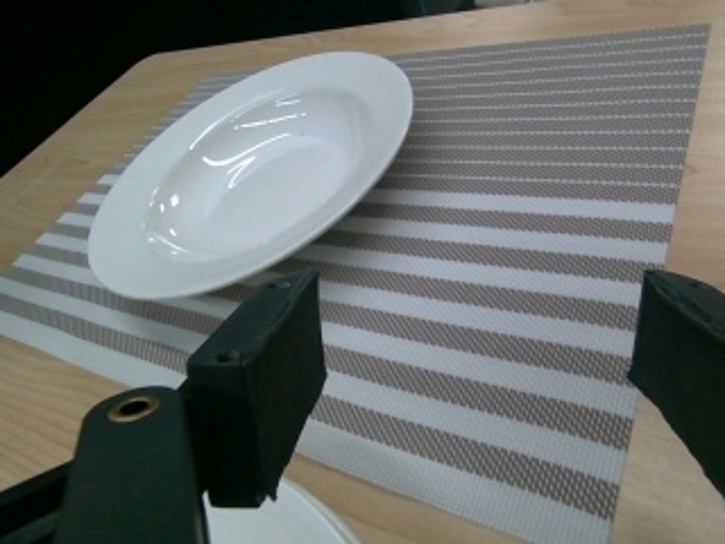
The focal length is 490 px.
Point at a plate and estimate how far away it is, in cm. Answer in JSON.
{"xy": [254, 173], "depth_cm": 33.3}
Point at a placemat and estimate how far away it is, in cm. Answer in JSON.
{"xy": [481, 266], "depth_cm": 23.2}
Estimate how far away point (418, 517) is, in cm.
17.3
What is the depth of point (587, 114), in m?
0.271
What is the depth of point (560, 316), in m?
0.203
